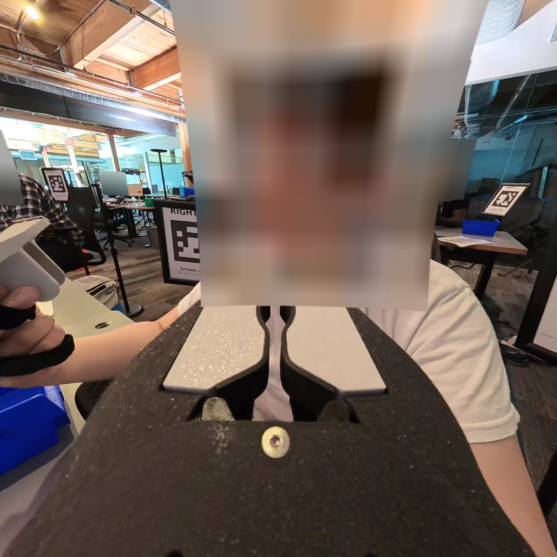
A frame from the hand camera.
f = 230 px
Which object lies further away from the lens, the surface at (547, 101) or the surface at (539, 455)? the surface at (547, 101)
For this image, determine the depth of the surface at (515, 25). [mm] approx. 2679 millimeters
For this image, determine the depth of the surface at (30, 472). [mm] approx. 318 millimeters
